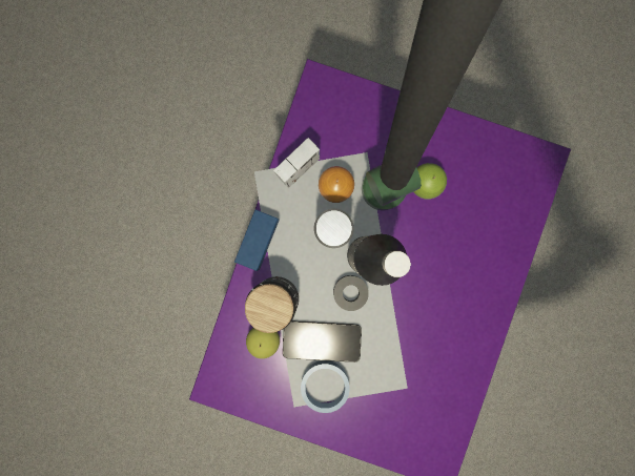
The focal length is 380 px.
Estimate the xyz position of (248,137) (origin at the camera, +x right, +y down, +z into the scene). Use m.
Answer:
(-0.257, -0.377, 1.411)

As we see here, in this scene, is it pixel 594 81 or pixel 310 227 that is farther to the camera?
pixel 594 81

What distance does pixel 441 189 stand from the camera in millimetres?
688

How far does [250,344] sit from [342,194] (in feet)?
1.047

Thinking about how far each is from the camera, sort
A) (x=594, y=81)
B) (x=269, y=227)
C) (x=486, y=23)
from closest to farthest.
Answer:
(x=486, y=23) < (x=269, y=227) < (x=594, y=81)

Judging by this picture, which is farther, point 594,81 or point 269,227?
point 594,81

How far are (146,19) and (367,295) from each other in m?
1.377

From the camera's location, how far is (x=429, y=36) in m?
0.266

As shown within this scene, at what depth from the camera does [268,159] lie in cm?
140.9

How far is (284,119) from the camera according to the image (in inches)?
55.53

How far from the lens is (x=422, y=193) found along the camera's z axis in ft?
2.280

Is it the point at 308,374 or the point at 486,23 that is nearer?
the point at 486,23

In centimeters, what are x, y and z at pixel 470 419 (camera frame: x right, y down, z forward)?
(30.0, 35.6, 73.4)

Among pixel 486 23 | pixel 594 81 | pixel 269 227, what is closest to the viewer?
pixel 486 23

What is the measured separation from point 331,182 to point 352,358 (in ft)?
1.120

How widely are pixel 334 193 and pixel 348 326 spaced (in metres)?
0.257

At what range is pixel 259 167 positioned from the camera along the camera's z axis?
1.409 m

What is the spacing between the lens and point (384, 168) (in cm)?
55.2

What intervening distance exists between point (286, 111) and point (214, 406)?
105.0 cm

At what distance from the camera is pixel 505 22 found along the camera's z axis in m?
1.407

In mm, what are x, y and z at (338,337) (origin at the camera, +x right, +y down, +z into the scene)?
(40, 194, 729)

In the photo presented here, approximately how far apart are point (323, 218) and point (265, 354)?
27.5 centimetres

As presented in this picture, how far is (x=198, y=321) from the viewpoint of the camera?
140.4cm
